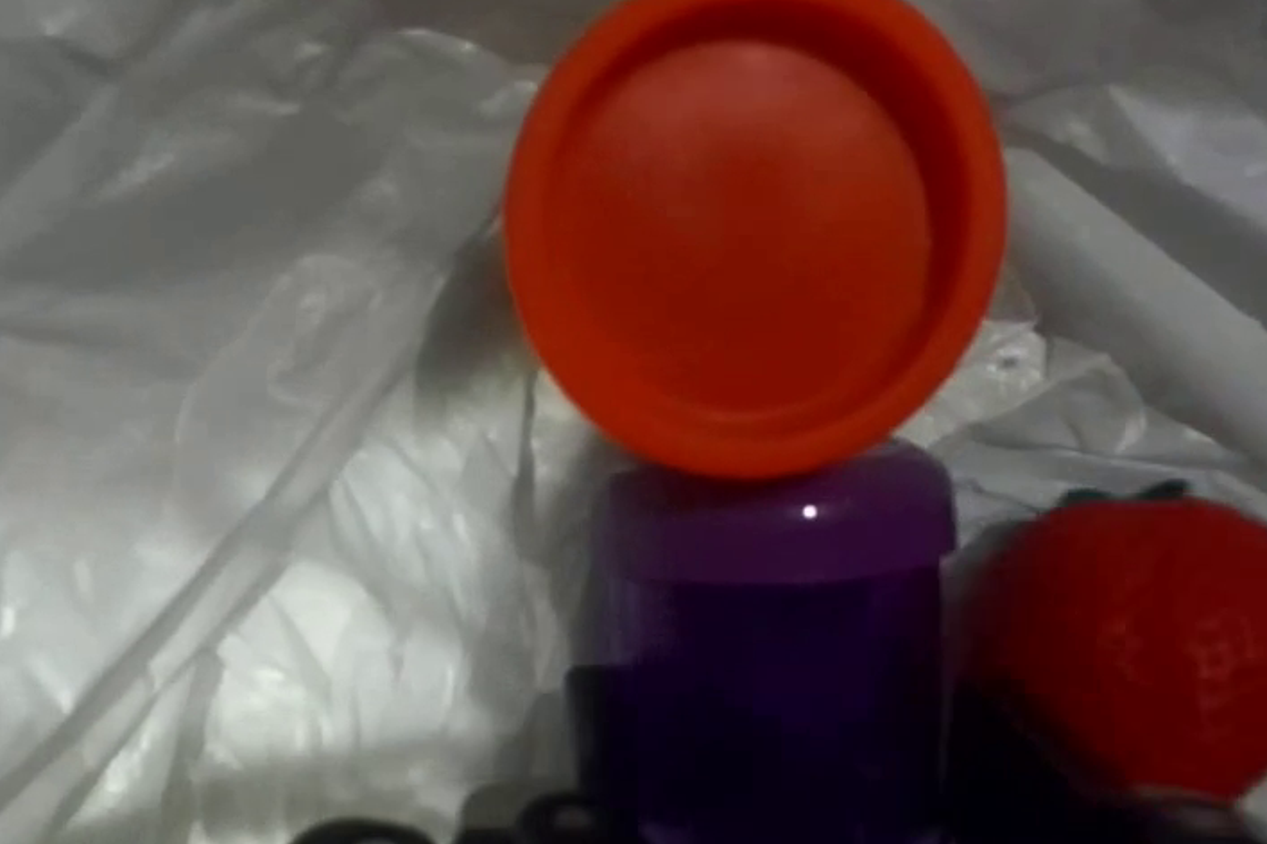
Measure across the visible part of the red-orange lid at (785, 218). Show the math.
Actual span: about 4.8 cm
Edge pixels: (506, 218), (1004, 218)
Span in pixels = 1004 - 506 = 498 px
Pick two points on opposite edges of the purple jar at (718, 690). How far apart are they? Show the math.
Actual span: about 4.4 cm
Edge pixels: (572, 686), (945, 697)
Span in pixels = sqrt((945 - 572)^2 + (697 - 686)^2) = 373 px
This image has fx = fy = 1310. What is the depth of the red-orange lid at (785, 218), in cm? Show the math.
Distance = focal length * actual span / span in pixels = 1310 * 4.8 / 498 = 12.6 cm
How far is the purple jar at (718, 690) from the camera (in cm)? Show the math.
Distance = focal length * actual span / span in pixels = 1310 * 4.4 / 373 = 15.5 cm
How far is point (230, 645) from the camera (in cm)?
18.1
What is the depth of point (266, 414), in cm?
16.7
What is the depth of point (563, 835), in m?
0.122
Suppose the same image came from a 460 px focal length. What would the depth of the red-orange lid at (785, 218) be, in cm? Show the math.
Distance = focal length * actual span / span in pixels = 460 * 4.8 / 498 = 4.4 cm
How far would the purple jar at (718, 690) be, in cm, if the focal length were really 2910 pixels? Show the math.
Distance = focal length * actual span / span in pixels = 2910 * 4.4 / 373 = 34.3 cm
